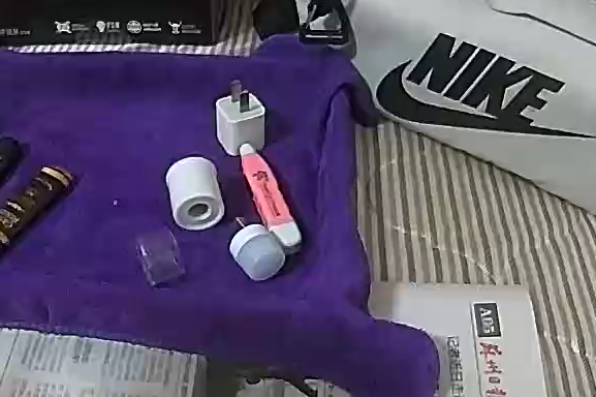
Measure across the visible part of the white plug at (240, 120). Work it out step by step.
True span ≈ 4.3 cm
Edges: (238, 82), (242, 151)
Span in pixels = √((242 − 238)² + (151 − 82)²) = 69 px
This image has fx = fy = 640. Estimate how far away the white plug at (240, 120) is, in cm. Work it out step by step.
Distance = focal length × true span / span in pixels = 640 × 4.3 / 69 = 39.9 cm
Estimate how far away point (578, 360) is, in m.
0.305
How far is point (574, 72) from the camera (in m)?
0.320
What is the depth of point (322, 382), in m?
0.300
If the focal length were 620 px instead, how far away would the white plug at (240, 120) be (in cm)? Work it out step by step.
Distance = focal length × true span / span in pixels = 620 × 4.3 / 69 = 38.6 cm
